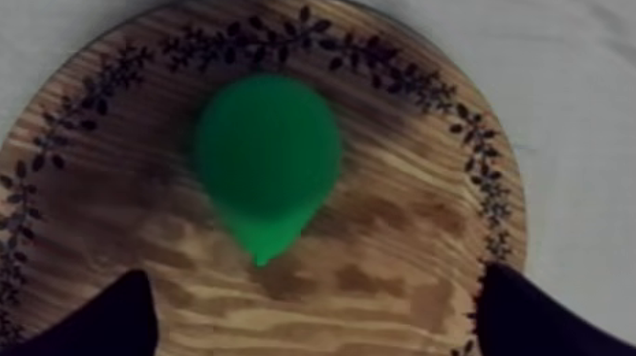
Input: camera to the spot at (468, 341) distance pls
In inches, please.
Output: 12.1
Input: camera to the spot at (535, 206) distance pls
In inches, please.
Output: 12.0
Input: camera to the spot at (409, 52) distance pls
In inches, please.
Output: 9.9
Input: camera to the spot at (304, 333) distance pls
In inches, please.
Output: 11.2
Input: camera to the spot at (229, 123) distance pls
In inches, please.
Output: 7.9
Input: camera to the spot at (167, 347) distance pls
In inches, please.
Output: 10.5
